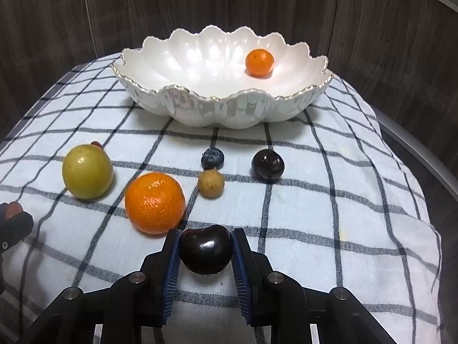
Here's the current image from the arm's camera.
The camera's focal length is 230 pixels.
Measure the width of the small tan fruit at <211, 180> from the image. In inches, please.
about 0.8 inches
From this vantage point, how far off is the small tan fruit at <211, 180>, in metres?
about 0.175 metres
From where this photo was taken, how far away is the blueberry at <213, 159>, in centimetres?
about 20.1 centimetres
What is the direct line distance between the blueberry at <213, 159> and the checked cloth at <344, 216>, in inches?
about 5.1 inches
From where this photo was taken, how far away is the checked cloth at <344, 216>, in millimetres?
about 164 millimetres
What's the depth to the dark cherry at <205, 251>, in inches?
about 4.2 inches
